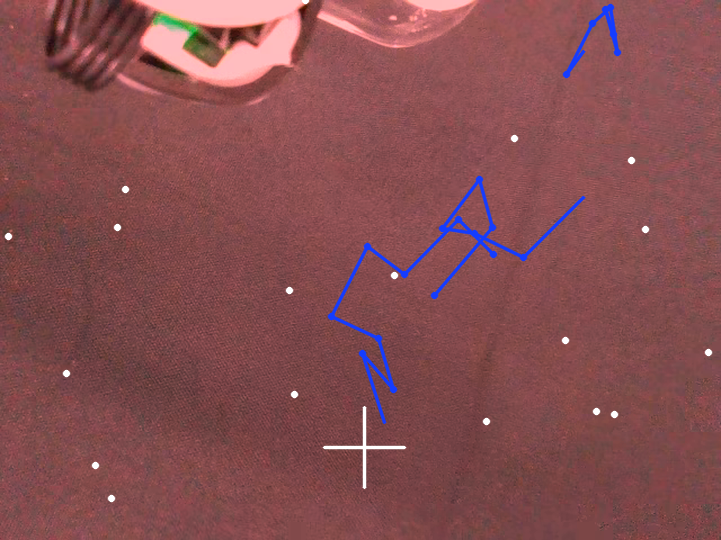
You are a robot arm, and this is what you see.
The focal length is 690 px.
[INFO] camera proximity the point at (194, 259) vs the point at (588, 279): The point at (194, 259)
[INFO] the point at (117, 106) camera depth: 21 cm
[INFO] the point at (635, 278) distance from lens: 27 cm
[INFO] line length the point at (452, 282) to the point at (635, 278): 8 cm
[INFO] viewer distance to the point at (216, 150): 22 cm
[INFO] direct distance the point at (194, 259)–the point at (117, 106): 5 cm
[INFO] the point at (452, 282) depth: 24 cm
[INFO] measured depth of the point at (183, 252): 21 cm
